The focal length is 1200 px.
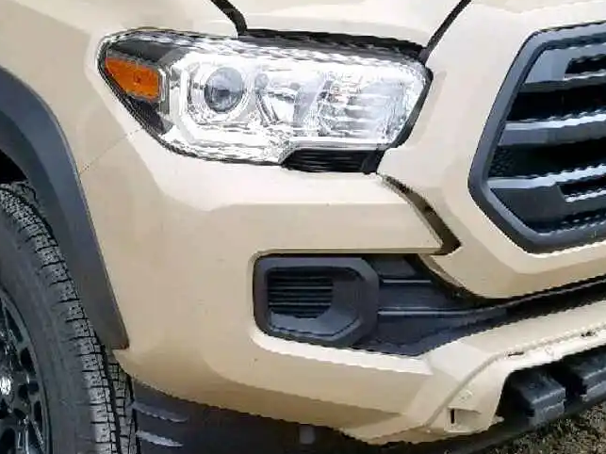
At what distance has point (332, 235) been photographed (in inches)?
73.2

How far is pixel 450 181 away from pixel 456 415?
0.38m

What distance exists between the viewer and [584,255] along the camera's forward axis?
205 cm

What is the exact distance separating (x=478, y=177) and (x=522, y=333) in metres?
0.29

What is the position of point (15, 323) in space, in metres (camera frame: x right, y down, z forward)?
(-0.57, 0.19, 2.36)

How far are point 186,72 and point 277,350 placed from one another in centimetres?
46

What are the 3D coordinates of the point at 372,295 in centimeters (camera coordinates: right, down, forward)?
(11, 11, 191)

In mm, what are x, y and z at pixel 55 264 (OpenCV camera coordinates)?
(-455, 68, 2199)

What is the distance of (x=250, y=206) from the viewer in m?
1.83

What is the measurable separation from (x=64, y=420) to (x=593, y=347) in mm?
940

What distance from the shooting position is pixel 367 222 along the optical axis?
6.12 ft

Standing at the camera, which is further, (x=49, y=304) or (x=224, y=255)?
(x=49, y=304)

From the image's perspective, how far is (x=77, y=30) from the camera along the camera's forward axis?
2037mm

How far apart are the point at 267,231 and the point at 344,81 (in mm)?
266

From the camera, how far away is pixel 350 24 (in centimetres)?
190

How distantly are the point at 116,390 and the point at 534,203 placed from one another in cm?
81

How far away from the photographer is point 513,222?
1942mm

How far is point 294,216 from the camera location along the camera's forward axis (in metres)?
1.85

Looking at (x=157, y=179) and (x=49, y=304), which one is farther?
(x=49, y=304)

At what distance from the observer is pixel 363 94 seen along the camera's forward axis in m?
1.89
